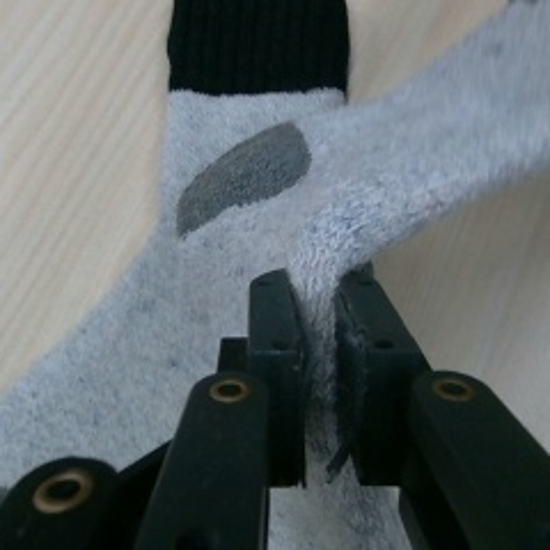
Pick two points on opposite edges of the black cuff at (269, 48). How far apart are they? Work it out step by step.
Physical size ≈ 8.9 cm
Opposite edges: (168, 48), (349, 48)
Size in pixels = 349 - 168 = 181 px
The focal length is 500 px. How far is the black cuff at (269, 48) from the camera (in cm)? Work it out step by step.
Distance = focal length · physical size / size in pixels = 500 · 8.9 / 181 = 24.6 cm
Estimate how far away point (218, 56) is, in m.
0.241
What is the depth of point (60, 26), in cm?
26.2
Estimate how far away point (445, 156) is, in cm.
9.1
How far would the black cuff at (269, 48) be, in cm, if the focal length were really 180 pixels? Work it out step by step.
Distance = focal length · physical size / size in pixels = 180 · 8.9 / 181 = 8.9 cm
